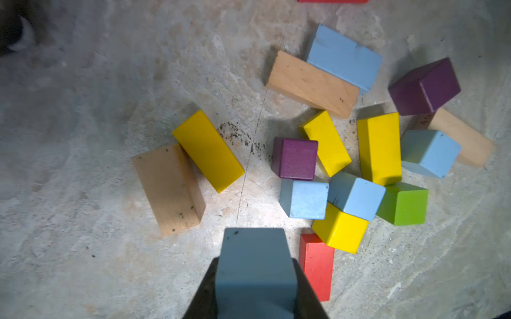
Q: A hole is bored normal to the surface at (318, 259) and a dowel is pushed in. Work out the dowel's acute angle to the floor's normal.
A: ~2°
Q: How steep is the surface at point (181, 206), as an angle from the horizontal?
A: ~1°
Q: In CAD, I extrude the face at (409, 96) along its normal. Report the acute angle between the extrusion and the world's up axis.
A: ~89°
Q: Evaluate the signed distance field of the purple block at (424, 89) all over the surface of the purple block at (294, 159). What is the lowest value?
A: ~9.1 cm
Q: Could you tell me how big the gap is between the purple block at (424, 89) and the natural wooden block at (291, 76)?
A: ~3.8 cm
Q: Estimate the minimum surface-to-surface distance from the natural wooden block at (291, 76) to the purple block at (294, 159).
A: ~2.7 cm
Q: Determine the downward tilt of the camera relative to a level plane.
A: ~79°
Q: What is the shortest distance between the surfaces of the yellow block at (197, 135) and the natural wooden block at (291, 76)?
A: ~5.2 cm
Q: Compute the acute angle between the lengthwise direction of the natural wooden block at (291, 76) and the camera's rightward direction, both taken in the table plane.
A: ~20°
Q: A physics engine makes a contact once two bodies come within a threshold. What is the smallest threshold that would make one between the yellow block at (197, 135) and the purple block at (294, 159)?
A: ~2.4 cm
